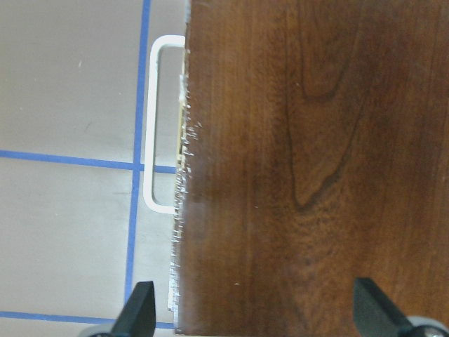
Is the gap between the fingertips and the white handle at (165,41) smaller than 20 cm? no
